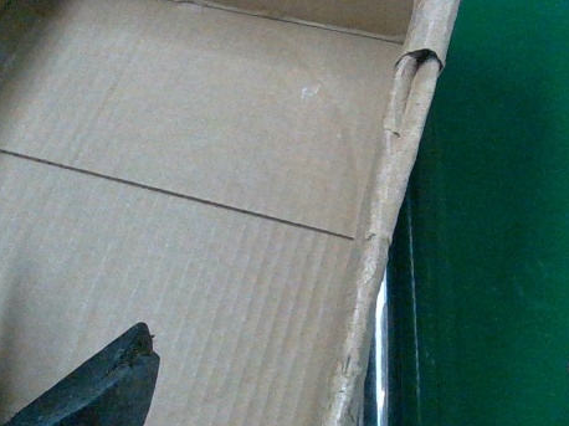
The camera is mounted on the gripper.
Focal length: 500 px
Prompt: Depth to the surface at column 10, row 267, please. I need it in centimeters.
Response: 29.7cm

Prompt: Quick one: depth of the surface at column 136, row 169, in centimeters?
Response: 31.4cm

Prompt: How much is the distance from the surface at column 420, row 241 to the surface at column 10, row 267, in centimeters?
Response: 24.0cm

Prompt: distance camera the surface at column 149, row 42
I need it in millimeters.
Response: 352mm

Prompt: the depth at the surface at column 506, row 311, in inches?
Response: 10.6in

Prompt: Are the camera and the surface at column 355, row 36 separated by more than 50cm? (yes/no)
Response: no

